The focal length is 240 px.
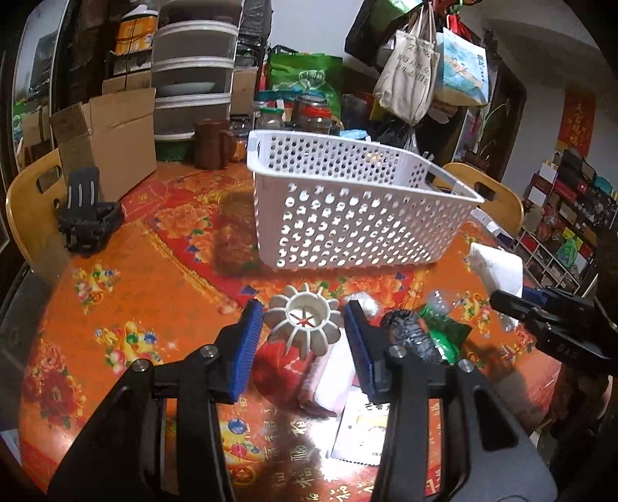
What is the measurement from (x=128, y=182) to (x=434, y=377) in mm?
508

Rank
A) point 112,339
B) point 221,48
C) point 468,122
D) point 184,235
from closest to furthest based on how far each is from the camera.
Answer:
point 112,339 → point 184,235 → point 221,48 → point 468,122

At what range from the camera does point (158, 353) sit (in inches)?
6.42

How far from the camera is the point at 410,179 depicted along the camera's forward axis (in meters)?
0.403

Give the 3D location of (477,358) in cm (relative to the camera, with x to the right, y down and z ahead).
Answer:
(20.1, 13.0, 19.5)

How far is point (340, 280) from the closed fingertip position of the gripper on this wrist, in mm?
151

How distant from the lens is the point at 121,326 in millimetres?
171

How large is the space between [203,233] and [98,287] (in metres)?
0.163

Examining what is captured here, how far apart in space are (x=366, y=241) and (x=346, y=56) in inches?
55.34

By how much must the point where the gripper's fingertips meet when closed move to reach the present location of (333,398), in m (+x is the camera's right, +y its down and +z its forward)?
(0.021, 0.068, 0.005)

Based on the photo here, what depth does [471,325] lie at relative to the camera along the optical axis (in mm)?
236

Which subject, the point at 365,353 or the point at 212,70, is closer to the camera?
the point at 365,353

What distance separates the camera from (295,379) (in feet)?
0.567

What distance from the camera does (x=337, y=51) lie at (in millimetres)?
1070

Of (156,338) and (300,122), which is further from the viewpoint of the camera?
(300,122)

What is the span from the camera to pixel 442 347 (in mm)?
187

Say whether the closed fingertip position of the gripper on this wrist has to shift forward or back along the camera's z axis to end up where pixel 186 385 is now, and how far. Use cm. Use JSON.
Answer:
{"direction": "back", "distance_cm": 7.6}

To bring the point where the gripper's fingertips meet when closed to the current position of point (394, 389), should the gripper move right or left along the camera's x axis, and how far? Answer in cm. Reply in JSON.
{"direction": "right", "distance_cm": 2.8}

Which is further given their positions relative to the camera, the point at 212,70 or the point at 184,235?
the point at 212,70

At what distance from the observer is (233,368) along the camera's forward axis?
0.067 meters

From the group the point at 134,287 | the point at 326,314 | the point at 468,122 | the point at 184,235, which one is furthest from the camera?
the point at 468,122

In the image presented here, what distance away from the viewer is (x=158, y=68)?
37.2 centimetres

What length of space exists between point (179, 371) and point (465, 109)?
256.6 cm

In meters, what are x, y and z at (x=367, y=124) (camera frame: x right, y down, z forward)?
(0.352, -0.655, 1.140)

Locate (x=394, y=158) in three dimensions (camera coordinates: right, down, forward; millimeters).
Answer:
(173, -162, 401)

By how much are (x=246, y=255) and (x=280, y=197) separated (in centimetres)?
11.5

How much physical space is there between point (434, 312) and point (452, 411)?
197 millimetres
